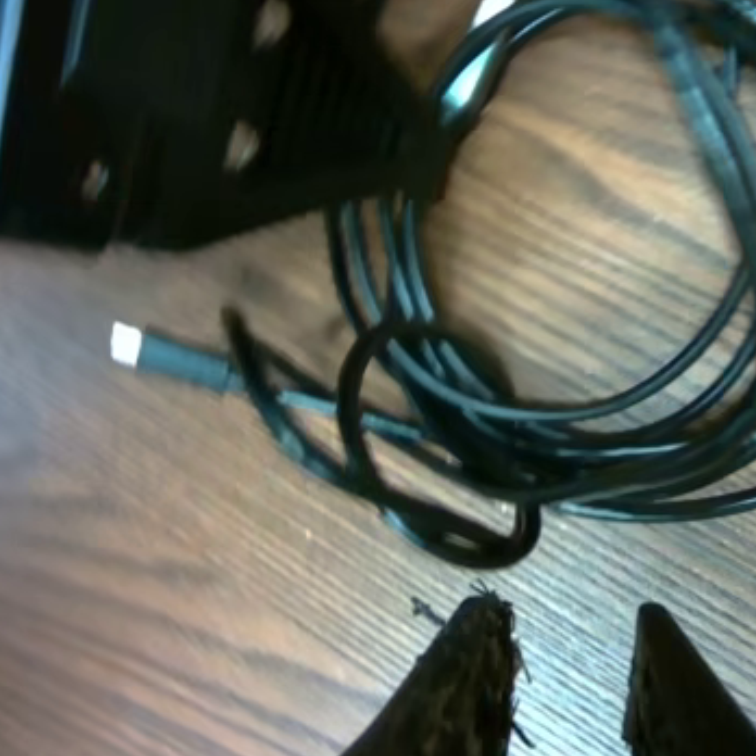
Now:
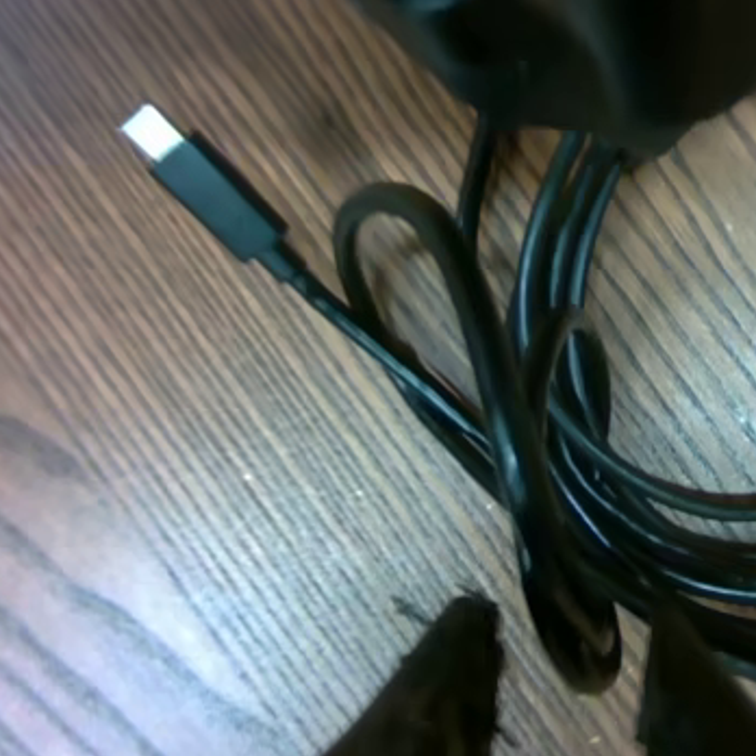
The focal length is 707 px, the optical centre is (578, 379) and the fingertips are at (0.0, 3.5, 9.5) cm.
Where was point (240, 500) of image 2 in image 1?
[311, 552]
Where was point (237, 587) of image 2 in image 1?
[337, 612]
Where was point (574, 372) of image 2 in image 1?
[464, 360]
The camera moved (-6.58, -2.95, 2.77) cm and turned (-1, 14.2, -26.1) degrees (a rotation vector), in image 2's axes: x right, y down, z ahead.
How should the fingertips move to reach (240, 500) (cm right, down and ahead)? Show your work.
Same point in image 1: (311, 552)
Lens distortion: small
With the camera's turn undone = (311, 552) rotated by (1, -14.2, 26.1) degrees = (35, 366)
Disparity in x = 35 - 240 = -205 px
Pixels from centre = 35 - 578 = -543 px
Depth = (focal length * move right - pixels from centre * move ahead) / disparity = (707 * (-6.58) - (-543) * 2.77) / (-205) = (-4652.06 - (-1504.11)) / (-205) = -3147.95 / (-205) = 15.4 cm
Right of the camera = (x - centre x) * depth / focal length = (240 - 578) * 15.4 / 707 = -7.4 cm
Down from the camera = (y - centre y) * depth / focal length = (500 - 379) * 15.4 / 707 = 2.6 cm
From the fingertips = (right, down, depth) - fingertips = (-7.4, 2.6, 15.4) - (0.0, 3.5, 9.5) = (-7.4, -0.9, 5.9) cm
Is that point where the fingertips would close? no
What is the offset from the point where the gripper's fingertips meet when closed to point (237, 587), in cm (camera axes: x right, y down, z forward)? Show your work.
Same point in image 1: (337, 612)
Lens distortion: small
With the camera's turn undone = (337, 612) rotated by (1, -14.2, 26.1) degrees = (34, 441)
Disparity in x = 34 - 237 = -203 px
Pixels from centre = 34 - 578 = -544 px
Depth = (focal length * move right - pixels from centre * move ahead) / disparity = (707 * (-6.58) - (-544) * 2.77) / (-203) = (-4652.06 - (-1506.88)) / (-203) = -3145.18 / (-203) = 15.5 cm
Right of the camera = (x - centre x) * depth / focal length = (237 - 578) * 15.5 / 707 = -7.5 cm
Down from the camera = (y - centre y) * depth / focal length = (587 - 379) * 15.5 / 707 = 4.6 cm
From the fingertips = (right, down, depth) - fingertips = (-7.5, 4.6, 15.5) - (0.0, 3.5, 9.5) = (-7.5, 1.1, 6.0) cm
Is that point where the fingertips would close? no
